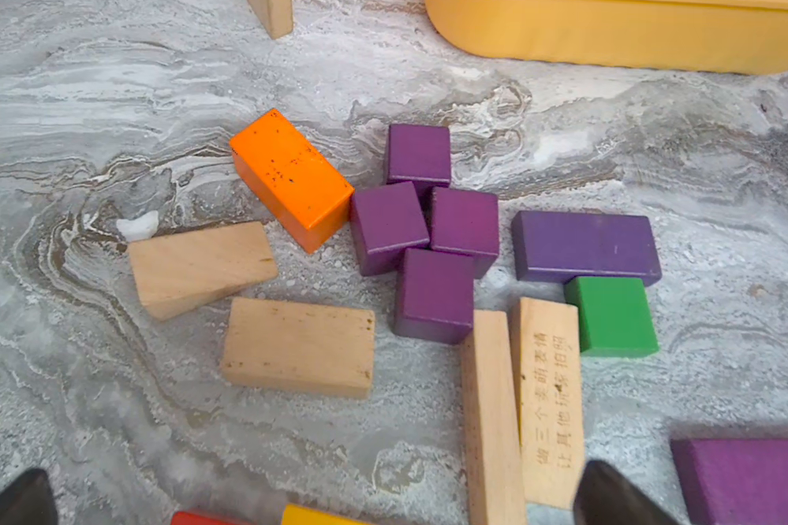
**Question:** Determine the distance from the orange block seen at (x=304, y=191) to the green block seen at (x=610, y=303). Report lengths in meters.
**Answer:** 0.143 m

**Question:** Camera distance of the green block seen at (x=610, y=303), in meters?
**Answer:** 0.234 m

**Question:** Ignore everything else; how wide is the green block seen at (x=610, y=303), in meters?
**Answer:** 0.032 m

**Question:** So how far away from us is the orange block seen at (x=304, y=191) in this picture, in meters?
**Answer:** 0.244 m

